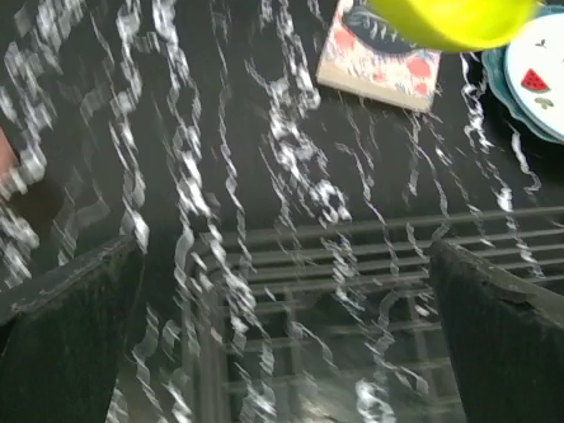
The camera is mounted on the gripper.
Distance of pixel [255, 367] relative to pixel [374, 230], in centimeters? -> 17.1 centimeters
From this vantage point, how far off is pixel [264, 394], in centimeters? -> 42.4 centimeters
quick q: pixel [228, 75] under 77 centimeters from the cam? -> yes
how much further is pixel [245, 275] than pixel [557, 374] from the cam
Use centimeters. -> 37.8 centimeters
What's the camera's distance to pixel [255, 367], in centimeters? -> 43.2 centimeters
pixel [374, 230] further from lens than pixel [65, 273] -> yes
